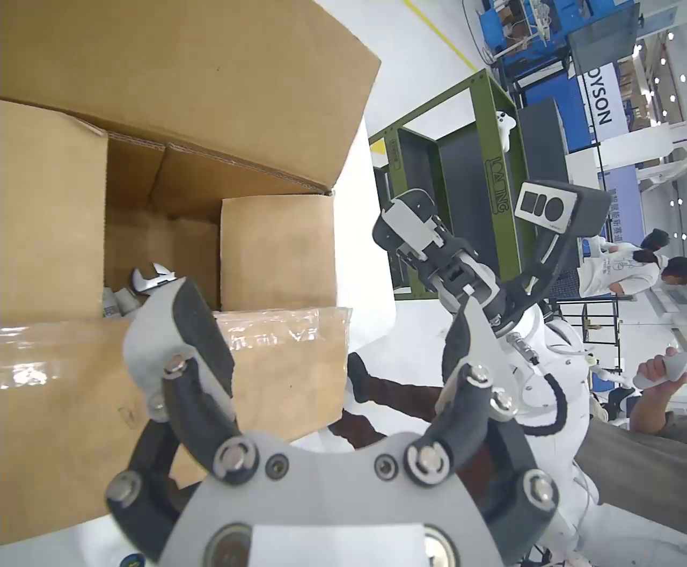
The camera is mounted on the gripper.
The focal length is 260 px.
### Let me know the depth of the box at (161, 63).
Around 150 mm

### What depth would a depth sensor at the camera report for the steel wrench at (154, 280)?
Around 289 mm

### Between the spot at (226, 72) and the spot at (222, 184), which is at greater depth?
The spot at (222, 184)

### The spot at (367, 408) closer than the spot at (261, 7)?
No

### how much further back is the spot at (426, 124) compared to the spot at (457, 224)
Around 851 mm

### Measure how far the box at (161, 63) and the steel wrench at (154, 280) are from each other.
Around 216 mm

